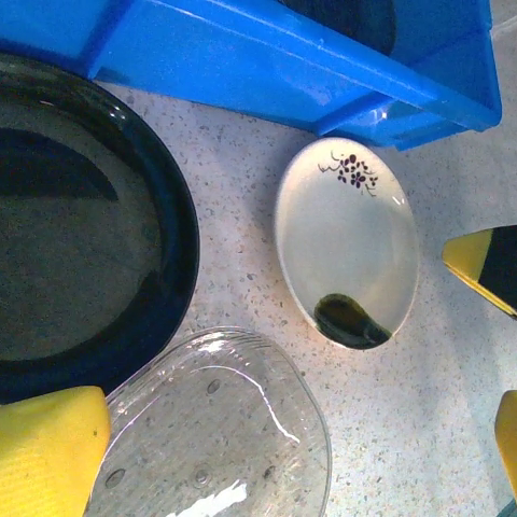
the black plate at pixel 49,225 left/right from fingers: 11 centimetres left
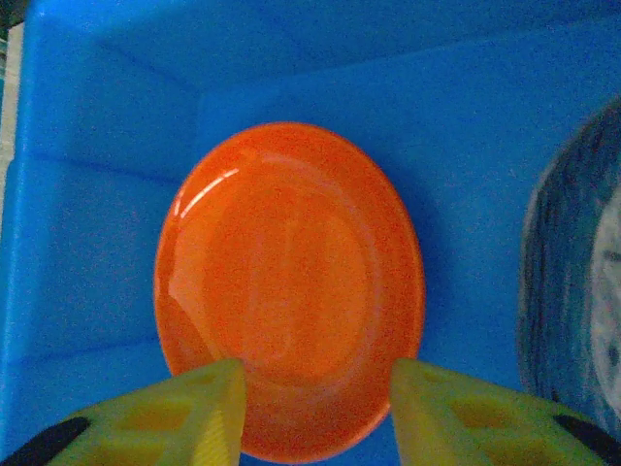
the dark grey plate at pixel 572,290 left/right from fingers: 8 centimetres right
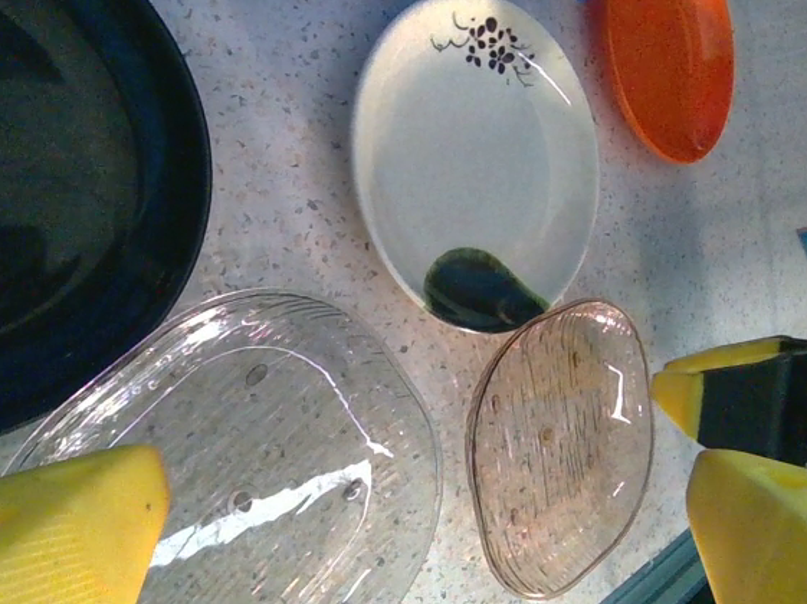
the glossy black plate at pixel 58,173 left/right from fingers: 11 centimetres left
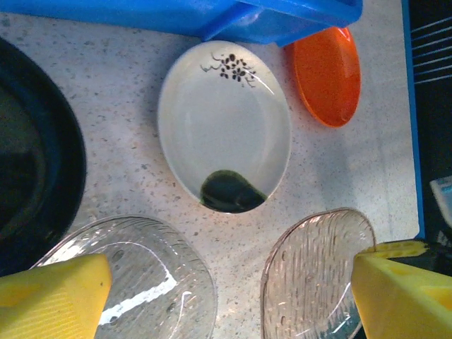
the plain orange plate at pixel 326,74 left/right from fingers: 13 centimetres right
